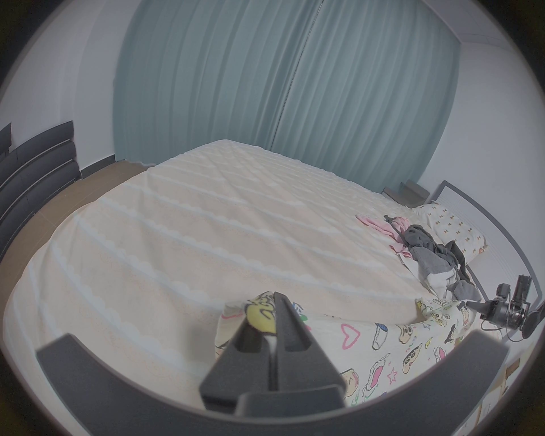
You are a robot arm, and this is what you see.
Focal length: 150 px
Depth reading at the surface at (312, 292)? -> Maybe 207 mm.
Tell me the distance from the viewpoint to the surface at (321, 174). -> Maybe 848 mm.
What's the distance to the surface at (267, 133) from the camera position? -> It's 1071 mm away.
Answer this for the image: the surface at (348, 182) closer to the camera than the surface at (338, 188)? -> No
Say the depth of the surface at (318, 224). -> That's 358 mm.
Could you estimate how far the surface at (332, 137) is from the camera? -> Depth: 1073 mm.
